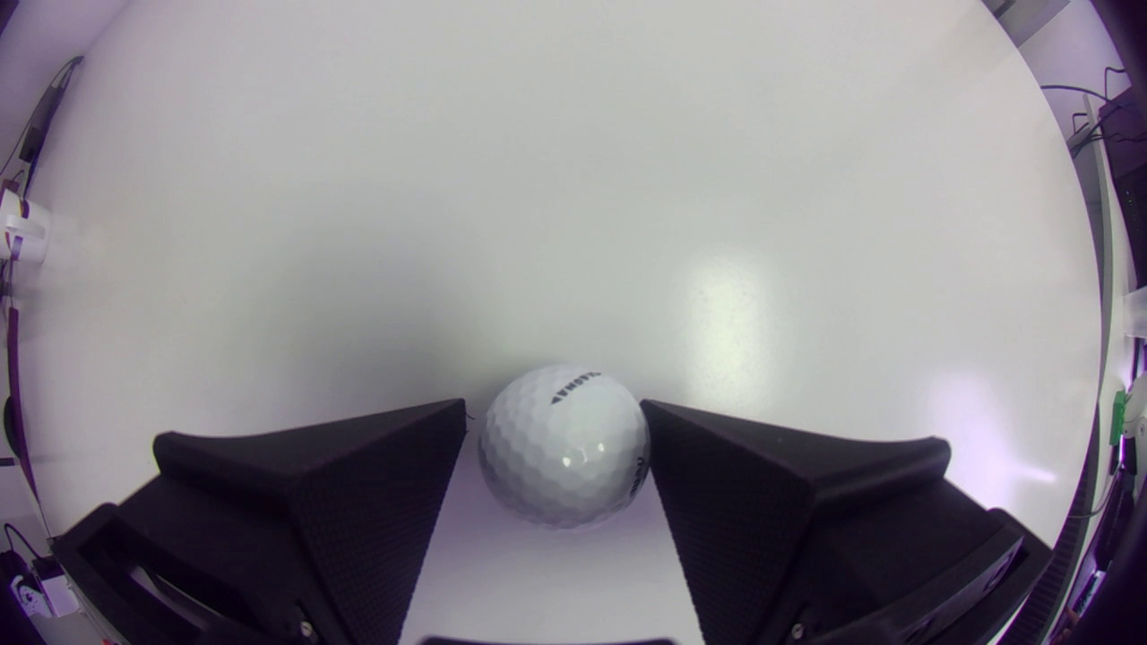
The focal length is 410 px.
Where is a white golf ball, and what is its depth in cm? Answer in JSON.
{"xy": [563, 442], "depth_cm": 9.1}
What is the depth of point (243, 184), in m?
0.139
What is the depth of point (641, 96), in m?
0.131
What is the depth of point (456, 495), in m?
0.120
